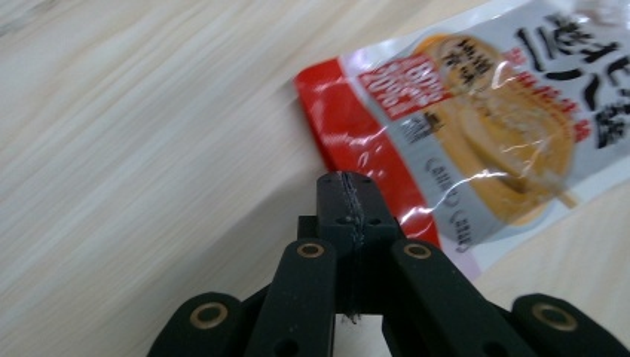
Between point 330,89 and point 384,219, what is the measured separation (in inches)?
2.63

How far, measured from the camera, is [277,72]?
0.126m

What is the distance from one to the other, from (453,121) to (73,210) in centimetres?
14.3

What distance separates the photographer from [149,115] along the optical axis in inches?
4.54

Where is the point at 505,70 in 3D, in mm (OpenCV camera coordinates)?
(84, -47, 140)

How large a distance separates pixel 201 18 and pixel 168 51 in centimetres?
1.9

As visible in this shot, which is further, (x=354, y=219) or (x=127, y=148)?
(x=127, y=148)

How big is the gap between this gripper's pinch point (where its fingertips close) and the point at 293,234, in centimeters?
2.1

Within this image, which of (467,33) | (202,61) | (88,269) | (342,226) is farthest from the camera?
(467,33)

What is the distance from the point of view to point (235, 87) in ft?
0.402

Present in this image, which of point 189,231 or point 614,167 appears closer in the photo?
point 189,231

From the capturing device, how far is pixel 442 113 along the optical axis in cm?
13.2

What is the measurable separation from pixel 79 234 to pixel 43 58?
0.065 metres

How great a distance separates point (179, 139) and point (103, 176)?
0.090 feet

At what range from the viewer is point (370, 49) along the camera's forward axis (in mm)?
134

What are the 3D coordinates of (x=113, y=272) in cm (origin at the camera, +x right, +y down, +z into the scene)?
(-6.5, 3.0, 10.3)

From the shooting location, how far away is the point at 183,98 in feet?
0.389

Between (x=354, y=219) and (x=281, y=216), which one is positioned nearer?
(x=354, y=219)

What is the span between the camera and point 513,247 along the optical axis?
12.6cm

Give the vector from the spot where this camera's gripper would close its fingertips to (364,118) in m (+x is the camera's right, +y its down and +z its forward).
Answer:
(0.010, -0.031, 0.013)

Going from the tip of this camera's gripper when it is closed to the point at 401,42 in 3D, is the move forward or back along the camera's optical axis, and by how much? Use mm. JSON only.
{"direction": "forward", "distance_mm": 24}

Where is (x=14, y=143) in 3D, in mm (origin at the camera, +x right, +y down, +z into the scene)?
(-100, -12, 107)

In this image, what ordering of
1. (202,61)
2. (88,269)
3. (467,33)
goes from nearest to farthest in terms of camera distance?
(88,269) → (202,61) → (467,33)

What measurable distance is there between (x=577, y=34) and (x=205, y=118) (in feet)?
0.563

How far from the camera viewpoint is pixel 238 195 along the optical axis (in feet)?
0.375

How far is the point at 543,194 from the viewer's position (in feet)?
0.435

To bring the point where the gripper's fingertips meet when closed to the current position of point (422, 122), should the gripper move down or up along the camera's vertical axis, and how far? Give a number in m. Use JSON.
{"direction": "up", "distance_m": 0.030}
